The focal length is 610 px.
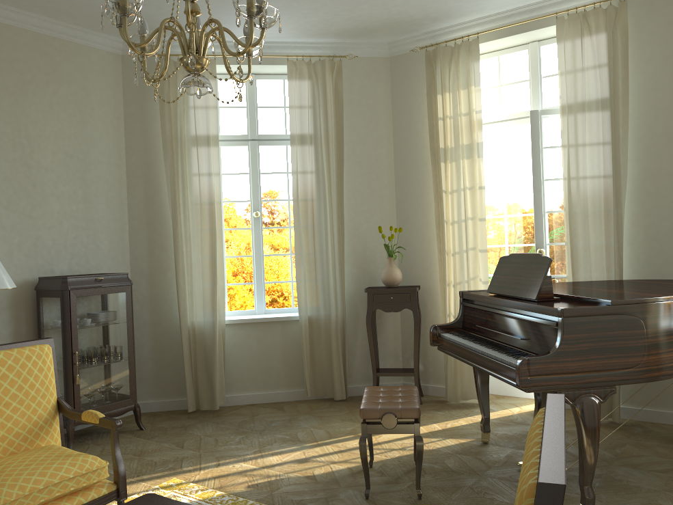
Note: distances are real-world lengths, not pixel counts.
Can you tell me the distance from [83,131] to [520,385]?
444 cm

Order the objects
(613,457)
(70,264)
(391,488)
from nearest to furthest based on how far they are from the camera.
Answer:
(391,488)
(613,457)
(70,264)

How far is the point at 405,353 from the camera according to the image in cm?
630

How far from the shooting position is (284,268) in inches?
254

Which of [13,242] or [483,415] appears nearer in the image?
[483,415]

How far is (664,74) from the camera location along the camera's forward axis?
4843 mm

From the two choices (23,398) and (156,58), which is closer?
(156,58)

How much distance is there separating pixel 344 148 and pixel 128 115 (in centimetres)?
215

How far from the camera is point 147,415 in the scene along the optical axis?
580 cm

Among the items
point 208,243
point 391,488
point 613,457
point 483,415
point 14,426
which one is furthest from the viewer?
point 208,243

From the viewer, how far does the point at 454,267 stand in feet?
18.8

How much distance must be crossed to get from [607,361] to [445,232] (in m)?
2.74

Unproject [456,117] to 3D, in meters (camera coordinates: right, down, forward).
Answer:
(1.13, -1.27, 5.70)

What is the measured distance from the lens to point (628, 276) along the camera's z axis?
16.5ft

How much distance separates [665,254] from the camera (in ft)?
16.0

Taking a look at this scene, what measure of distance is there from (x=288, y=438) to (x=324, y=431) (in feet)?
1.07

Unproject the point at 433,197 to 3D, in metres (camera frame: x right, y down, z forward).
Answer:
(0.97, -0.55, 6.06)

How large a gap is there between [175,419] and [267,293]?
5.15 ft

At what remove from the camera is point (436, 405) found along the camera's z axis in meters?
5.73

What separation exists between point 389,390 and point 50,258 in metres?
3.21

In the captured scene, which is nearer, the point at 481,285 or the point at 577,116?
the point at 577,116

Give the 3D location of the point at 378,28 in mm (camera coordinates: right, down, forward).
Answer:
(403, -2135, 5773)

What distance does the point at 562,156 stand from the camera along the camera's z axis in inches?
203
